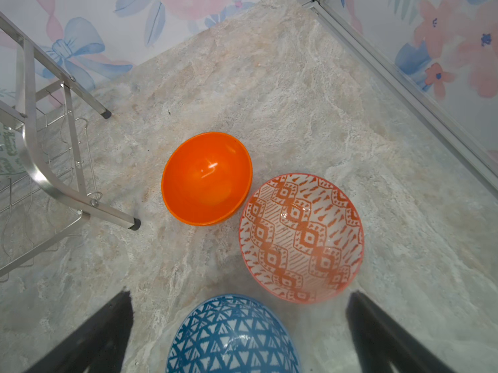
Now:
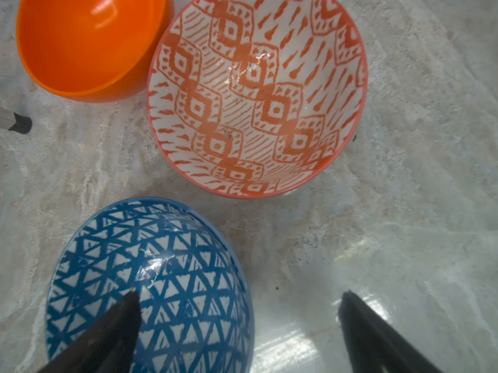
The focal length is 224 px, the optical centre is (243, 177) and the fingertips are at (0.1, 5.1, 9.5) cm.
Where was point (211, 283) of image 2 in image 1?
[265, 360]
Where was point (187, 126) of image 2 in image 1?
[255, 245]
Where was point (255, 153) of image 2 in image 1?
[296, 266]
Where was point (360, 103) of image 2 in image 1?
[361, 253]
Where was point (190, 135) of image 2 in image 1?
[256, 251]
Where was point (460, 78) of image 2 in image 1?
[426, 230]
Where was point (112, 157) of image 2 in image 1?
[195, 255]
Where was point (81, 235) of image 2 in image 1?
[193, 314]
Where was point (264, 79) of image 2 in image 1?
[301, 217]
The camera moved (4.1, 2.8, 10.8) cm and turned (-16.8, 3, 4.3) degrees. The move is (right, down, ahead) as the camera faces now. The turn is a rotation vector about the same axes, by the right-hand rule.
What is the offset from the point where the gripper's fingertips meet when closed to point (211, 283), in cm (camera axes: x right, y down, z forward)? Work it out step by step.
Match in image 1: (265, 360)
Lens distortion: small
With the camera's turn undone = (265, 360) rotated by (16.8, -3, -4.3) degrees = (260, 268)
Shift in x = 260 - 211 = 49 px
Pixels from centre = 260 - 243 = 17 px
Depth = (focal length * move right - pixels from centre * move ahead) / shift = (224 * 4.1 - 17 * 10.8) / 49 = (918.4 - 183.6) / 49 = 734.8 / 49 = 15.0 cm
Right of the camera: about -2.1 cm
Down from the camera: about 6.6 cm
Offset = (right, down, depth) - fingertips = (-2.1, 6.6, 15.0) - (0.1, 5.1, 9.5) = (-2.2, 1.5, 5.5) cm
Between the fingers? no
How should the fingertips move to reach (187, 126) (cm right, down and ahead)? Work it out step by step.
Match in image 1: (255, 245)
Lens distortion: small
With the camera's turn undone = (255, 245) rotated by (16.8, -3, -4.3) degrees = (245, 177)
Shift in x = 245 - 187 = 58 px
Pixels from centre = 245 - 243 = 2 px
Depth = (focal length * move right - pixels from centre * move ahead) / shift = (224 * 4.1 - 2 * 10.8) / 58 = (918.4 - 21.6) / 58 = 896.8 / 58 = 15.5 cm
Right of the camera: about -3.8 cm
Down from the camera: about -3.3 cm
Offset = (right, down, depth) - fingertips = (-3.8, -3.3, 15.5) - (0.1, 5.1, 9.5) = (-3.9, -8.4, 6.0) cm
Between the fingers? no
